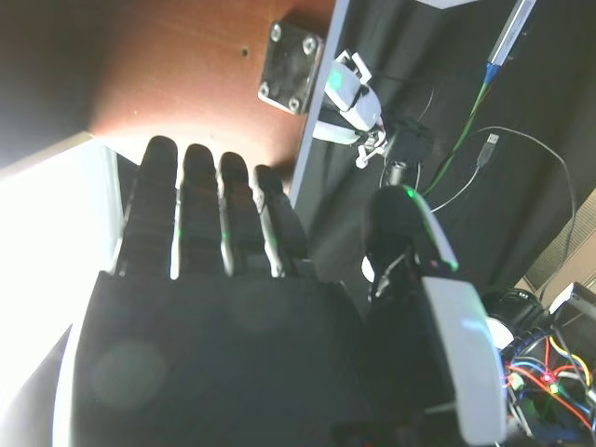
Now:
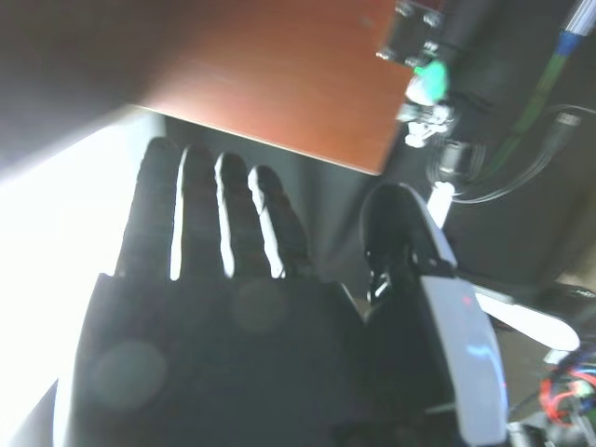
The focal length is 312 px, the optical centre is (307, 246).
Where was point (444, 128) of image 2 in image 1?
[381, 149]
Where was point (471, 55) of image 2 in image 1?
[410, 84]
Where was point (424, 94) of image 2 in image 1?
[360, 119]
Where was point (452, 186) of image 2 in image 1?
hidden
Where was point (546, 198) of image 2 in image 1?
[488, 211]
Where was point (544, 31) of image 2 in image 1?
[471, 62]
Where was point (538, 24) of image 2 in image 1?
[466, 57]
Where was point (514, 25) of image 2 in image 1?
[445, 57]
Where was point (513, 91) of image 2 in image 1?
[450, 116]
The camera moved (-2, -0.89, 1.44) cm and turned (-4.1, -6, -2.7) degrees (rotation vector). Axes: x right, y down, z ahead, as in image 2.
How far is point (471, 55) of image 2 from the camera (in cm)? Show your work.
In image 1: (410, 84)
Lens distortion: small
With the camera's turn undone = (410, 84) rotated by (4.1, 6, 2.7) degrees = (462, 53)
Parallax in x = 462 - 471 = -9 px, too small to triangulate
Depth by eye ≈ 74.2 cm
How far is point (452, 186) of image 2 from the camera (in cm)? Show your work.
In image 1: hidden, so can't triangulate
Depth by eye ≈ 53.2 cm
